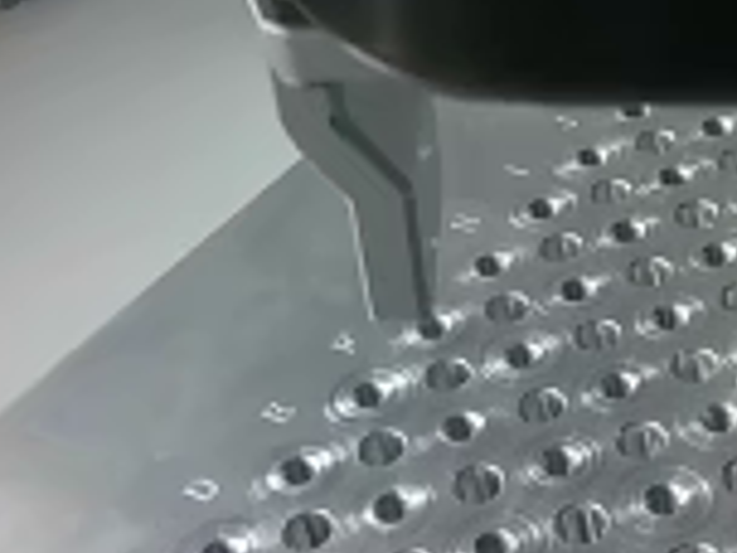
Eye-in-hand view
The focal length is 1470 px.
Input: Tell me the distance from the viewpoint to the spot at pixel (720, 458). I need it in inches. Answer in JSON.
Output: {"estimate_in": 9.4}
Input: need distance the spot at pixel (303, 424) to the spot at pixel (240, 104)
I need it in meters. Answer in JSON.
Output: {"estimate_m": 1.462}
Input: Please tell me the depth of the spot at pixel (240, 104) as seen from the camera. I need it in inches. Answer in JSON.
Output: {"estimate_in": 67.1}
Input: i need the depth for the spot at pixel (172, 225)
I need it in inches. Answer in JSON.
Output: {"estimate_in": 60.8}
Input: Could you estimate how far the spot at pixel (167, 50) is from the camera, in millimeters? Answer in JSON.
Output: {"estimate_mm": 1832}
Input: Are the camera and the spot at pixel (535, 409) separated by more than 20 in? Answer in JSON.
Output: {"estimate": false}
